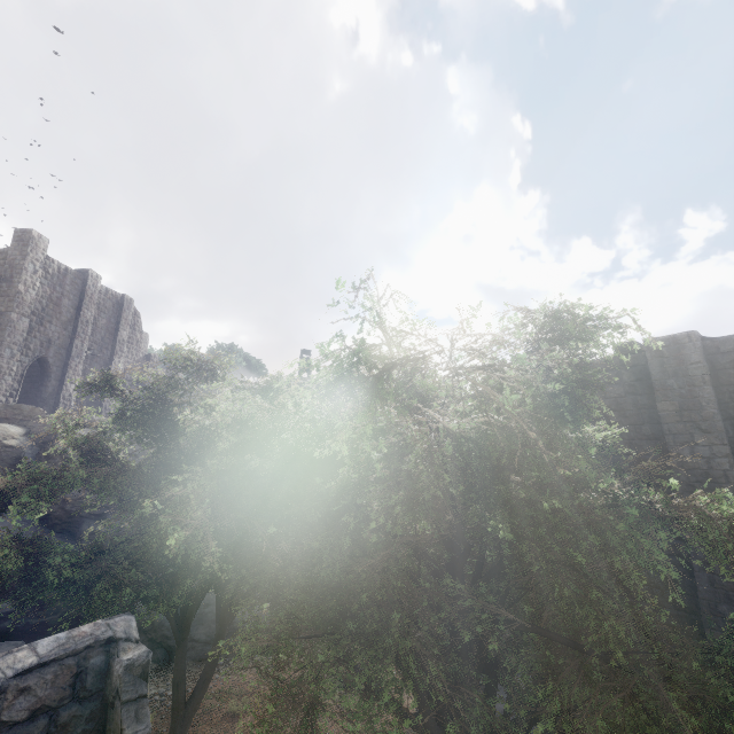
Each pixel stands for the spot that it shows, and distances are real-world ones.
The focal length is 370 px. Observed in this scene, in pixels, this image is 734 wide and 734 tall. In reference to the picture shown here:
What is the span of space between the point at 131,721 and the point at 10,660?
39.2 inches

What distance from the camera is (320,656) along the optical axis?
4723mm

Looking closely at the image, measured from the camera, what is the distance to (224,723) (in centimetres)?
1176

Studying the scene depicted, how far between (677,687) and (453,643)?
2.86 metres

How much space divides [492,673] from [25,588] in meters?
9.41

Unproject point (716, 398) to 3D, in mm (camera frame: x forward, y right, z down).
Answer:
(10414, 9910, 895)

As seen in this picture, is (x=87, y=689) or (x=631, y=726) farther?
(x=631, y=726)

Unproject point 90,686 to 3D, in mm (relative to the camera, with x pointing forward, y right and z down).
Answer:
(2922, -2205, 2543)

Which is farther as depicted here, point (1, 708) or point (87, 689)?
point (87, 689)

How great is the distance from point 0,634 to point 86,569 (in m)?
11.3

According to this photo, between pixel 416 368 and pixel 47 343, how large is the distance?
32763 mm

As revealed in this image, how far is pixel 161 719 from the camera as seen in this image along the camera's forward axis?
11.7m

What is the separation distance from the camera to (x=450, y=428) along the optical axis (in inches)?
147

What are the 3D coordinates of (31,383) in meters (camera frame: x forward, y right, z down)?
(32.16, -29.39, 1.46)

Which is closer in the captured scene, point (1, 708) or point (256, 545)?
point (1, 708)

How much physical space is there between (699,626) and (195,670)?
17107 mm

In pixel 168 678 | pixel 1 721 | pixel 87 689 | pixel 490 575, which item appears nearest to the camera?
pixel 1 721

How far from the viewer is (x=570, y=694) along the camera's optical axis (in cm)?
461

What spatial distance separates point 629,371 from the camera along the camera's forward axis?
40.4 ft

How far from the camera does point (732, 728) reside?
12.8ft

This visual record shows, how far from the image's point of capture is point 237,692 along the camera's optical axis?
1330cm

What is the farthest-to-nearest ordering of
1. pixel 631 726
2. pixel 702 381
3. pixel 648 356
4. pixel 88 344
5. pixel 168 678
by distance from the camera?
1. pixel 88 344
2. pixel 168 678
3. pixel 648 356
4. pixel 702 381
5. pixel 631 726

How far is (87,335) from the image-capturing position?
2939cm
